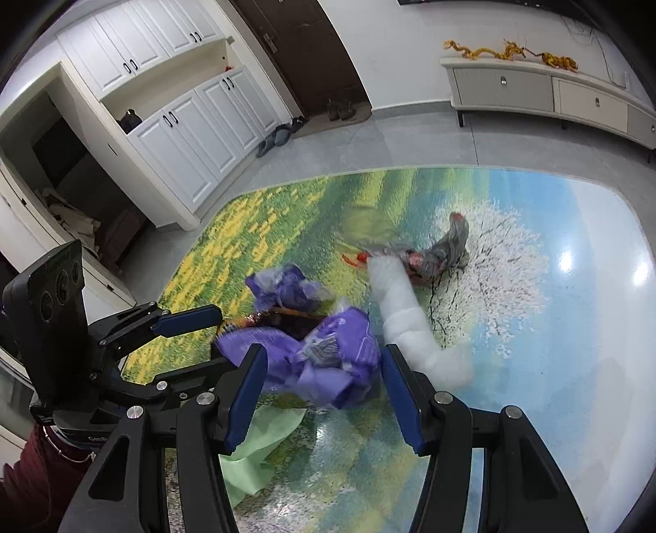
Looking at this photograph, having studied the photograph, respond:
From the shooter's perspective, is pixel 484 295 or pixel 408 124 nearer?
pixel 484 295

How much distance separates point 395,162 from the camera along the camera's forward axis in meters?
1.125

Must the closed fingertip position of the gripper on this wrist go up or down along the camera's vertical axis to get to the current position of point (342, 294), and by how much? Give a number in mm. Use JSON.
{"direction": "up", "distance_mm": 29}

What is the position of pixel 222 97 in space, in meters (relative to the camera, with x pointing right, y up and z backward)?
(-0.896, 1.658, -1.627)

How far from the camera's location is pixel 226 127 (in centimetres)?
175.3

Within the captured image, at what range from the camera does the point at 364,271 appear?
19.4 centimetres

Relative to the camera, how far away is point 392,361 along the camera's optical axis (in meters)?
0.100

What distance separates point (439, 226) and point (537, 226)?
0.087 metres

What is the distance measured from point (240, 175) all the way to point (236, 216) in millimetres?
1959

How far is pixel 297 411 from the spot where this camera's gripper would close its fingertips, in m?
0.055

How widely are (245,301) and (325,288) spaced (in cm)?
8.7

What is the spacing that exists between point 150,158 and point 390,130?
1650mm

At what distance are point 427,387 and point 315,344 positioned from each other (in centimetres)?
6.0

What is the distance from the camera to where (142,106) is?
3.985ft

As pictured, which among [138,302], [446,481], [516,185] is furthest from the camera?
[138,302]

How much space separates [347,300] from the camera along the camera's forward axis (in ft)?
0.606

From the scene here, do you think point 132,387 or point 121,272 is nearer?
point 132,387

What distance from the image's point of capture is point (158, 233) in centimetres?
228.9

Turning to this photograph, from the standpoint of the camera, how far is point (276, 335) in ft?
0.466

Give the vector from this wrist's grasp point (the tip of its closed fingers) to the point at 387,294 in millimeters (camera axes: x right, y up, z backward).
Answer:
(35, 32, -13)

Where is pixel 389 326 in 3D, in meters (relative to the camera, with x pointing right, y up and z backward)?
(0.035, -0.022, -0.133)

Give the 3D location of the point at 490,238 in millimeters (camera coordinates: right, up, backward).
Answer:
(125, 36, -158)

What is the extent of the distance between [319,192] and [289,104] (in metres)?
2.570

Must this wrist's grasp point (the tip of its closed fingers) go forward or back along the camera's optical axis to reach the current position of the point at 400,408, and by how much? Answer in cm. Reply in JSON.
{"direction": "back", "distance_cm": 4.6}

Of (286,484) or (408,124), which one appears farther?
(408,124)

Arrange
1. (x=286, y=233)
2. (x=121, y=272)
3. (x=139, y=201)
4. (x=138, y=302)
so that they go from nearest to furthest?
(x=286, y=233) < (x=138, y=302) < (x=139, y=201) < (x=121, y=272)

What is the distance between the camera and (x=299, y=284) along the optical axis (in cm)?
18.5
